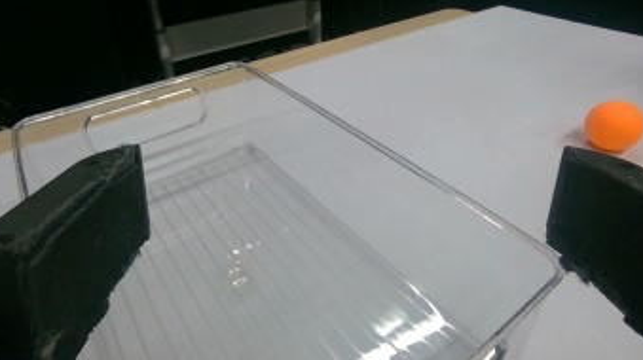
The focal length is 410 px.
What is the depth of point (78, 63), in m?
1.350
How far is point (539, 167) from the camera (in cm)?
32.5
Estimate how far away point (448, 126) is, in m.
0.384
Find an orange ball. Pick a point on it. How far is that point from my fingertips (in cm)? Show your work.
Where the fingertips would meet: at (346, 159), depth ≈ 11.4 cm
Orange ball: at (613, 120), depth ≈ 32.0 cm
Ahead = object depth - fingertip depth = 32.0 - 11.4 = 20.6 cm
Right of the fingertips ≈ 22.7 cm
Down from the fingertips ≈ -1.7 cm
Straight-line distance = √(ahead² + right² + down²) = √(20.6² + 22.7² + (-1.7)²) = 30.7 cm
